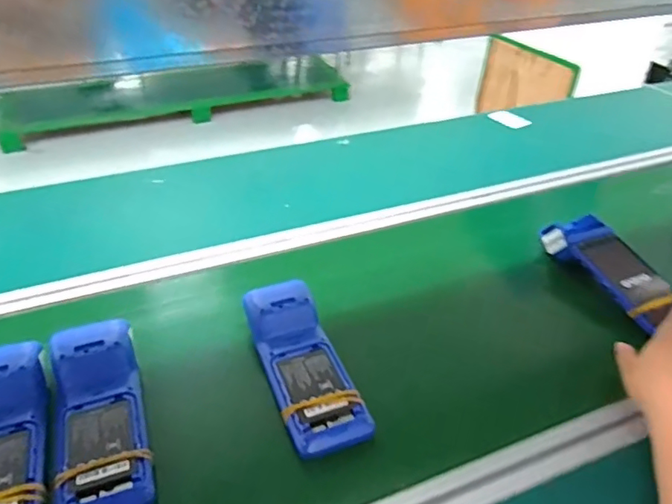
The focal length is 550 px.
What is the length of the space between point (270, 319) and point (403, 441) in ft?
1.274

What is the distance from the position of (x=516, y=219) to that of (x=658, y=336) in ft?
1.102

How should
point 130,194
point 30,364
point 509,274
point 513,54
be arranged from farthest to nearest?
point 513,54, point 130,194, point 509,274, point 30,364

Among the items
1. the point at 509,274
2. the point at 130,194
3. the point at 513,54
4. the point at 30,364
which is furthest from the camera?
the point at 513,54

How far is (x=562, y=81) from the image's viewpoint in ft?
7.756

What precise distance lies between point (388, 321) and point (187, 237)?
0.426 m

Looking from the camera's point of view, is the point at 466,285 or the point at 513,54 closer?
the point at 466,285

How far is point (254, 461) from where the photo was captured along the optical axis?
88.1 centimetres

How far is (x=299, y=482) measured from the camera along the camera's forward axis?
2.882 ft

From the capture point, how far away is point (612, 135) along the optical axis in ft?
3.935

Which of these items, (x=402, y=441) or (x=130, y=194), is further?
(x=130, y=194)

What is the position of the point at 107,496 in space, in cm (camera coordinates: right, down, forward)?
(-19.8, 21.2, 48.0)

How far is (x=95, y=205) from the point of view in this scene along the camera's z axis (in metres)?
1.015

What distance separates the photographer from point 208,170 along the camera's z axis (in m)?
1.032

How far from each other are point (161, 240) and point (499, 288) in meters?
0.629

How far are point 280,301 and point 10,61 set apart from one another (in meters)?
0.668

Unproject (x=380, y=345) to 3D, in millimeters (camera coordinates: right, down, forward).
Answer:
(76, 156, 918)

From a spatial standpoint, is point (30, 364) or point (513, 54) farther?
point (513, 54)

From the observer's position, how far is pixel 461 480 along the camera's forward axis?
50.2 centimetres

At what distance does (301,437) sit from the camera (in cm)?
53.1

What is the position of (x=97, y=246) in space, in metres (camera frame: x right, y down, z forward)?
(-0.441, -0.010, 1.031)

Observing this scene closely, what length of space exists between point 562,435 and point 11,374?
551 mm

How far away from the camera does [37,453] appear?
0.517 metres
